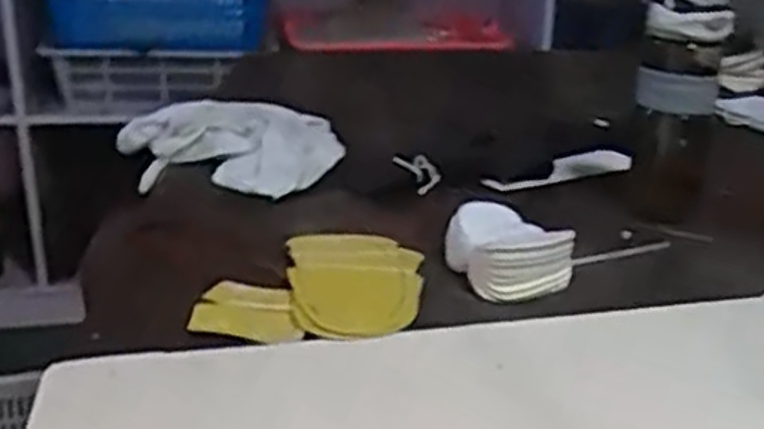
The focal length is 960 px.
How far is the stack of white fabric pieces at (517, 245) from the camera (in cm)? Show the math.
Edge pixels: (444, 251), (573, 251)
Actual size: about 10.8 cm
Size in the image = 573 - 444 = 129 px
Distance = focal length * actual size / size in the image = 960 * 10.8 / 129 = 80.4 cm
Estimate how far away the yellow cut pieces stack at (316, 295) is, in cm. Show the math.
Edge pixels: (193, 305), (421, 292)
Actual size: about 17.9 cm
Size in the image = sqrt((421 - 193)^2 + (305 - 292)^2) = 228 px
Distance = focal length * actual size / size in the image = 960 * 17.9 / 228 = 75.4 cm
